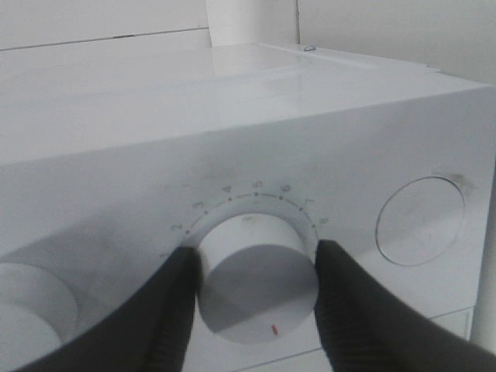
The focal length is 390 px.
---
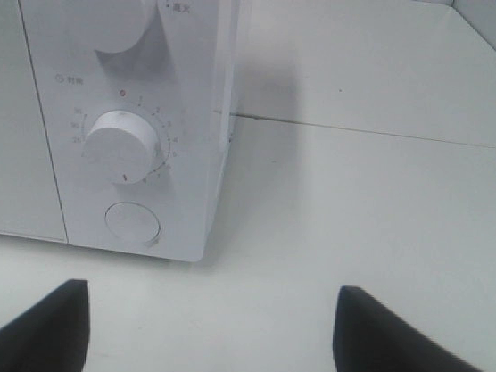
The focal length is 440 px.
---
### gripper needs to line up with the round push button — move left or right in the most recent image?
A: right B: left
B: left

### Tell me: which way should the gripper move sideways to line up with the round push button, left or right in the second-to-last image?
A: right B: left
A: right

